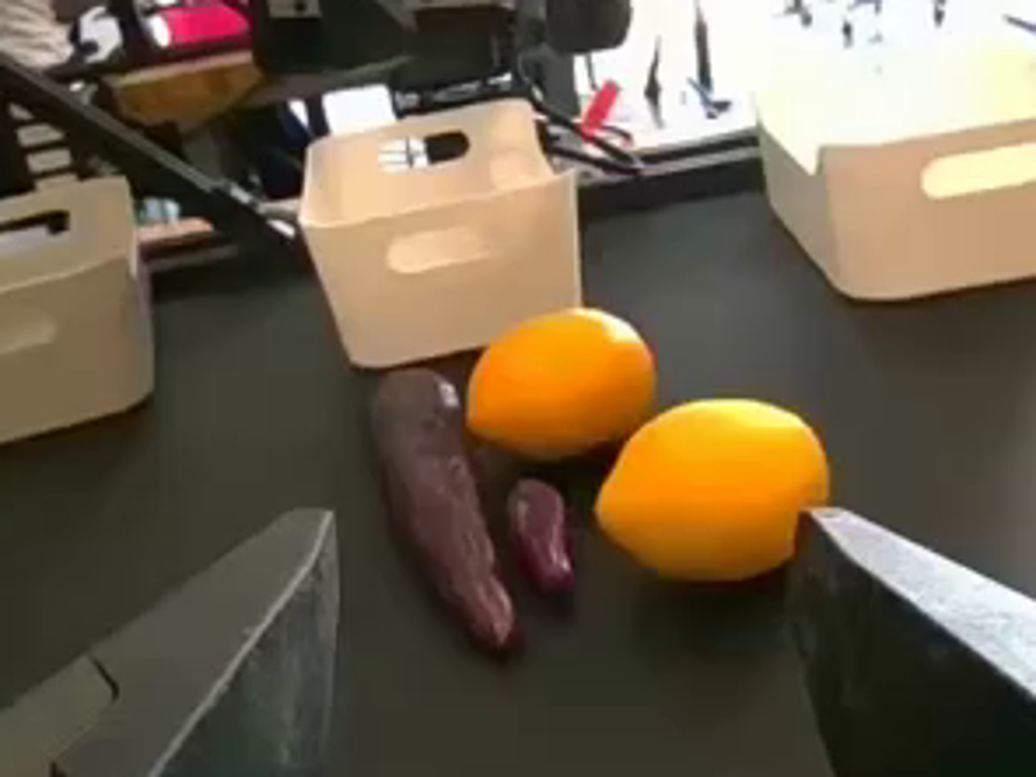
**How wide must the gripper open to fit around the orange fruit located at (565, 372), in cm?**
7.6 cm

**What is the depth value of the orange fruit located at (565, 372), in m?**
0.439 m

